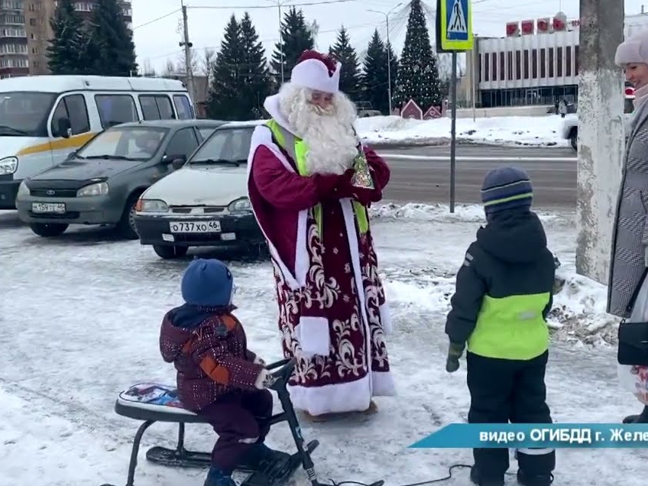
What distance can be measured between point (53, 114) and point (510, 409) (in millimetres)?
10737

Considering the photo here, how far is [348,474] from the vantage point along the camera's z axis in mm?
3746

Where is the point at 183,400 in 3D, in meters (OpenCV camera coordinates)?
(-0.58, 0.65, 3.44)

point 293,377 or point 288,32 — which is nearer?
point 293,377

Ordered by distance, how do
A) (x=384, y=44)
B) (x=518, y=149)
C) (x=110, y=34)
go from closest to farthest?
(x=518, y=149), (x=110, y=34), (x=384, y=44)

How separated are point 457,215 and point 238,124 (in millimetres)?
3418

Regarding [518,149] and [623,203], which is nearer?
[623,203]

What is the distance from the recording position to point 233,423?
3.39 m

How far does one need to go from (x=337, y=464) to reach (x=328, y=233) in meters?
1.11

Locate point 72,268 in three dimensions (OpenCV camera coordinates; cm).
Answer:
(-264, 27, 886)

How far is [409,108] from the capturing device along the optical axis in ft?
141

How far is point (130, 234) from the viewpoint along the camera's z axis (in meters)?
10.7

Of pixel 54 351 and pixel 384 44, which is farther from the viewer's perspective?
pixel 384 44

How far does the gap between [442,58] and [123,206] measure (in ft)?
215

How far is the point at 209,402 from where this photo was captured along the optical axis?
133 inches

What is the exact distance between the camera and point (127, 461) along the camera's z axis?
396cm

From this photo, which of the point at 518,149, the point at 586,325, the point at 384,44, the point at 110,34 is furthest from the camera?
the point at 384,44

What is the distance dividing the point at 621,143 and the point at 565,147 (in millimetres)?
22956

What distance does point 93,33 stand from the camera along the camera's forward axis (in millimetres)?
57207

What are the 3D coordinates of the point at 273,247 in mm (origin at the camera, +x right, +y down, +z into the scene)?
(-252, 25, 4154)

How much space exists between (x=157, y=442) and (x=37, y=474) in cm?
59

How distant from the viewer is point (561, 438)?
3139 mm

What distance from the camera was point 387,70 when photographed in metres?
71.6
